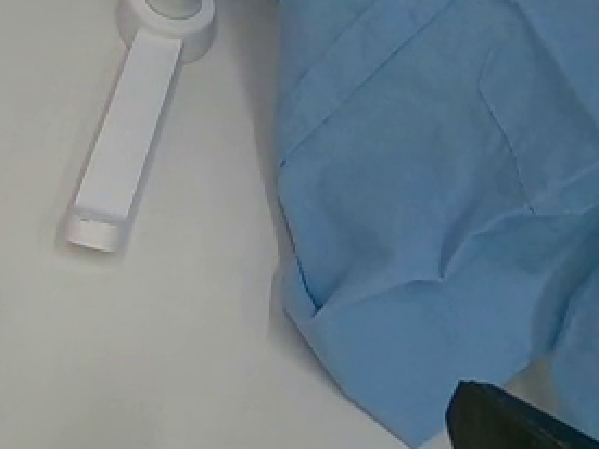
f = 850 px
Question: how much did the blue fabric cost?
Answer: i can't tell its price from a photo.

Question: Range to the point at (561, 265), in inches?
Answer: Approximately 16.0 inches

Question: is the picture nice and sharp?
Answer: no, it looks a bit soft and low-res.

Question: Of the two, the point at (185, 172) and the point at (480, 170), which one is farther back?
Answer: The point at (185, 172)

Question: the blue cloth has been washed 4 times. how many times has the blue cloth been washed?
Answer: 4 times

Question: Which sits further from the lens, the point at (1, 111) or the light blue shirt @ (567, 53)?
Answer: The point at (1, 111)

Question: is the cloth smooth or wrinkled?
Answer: wrinkled, with some folds

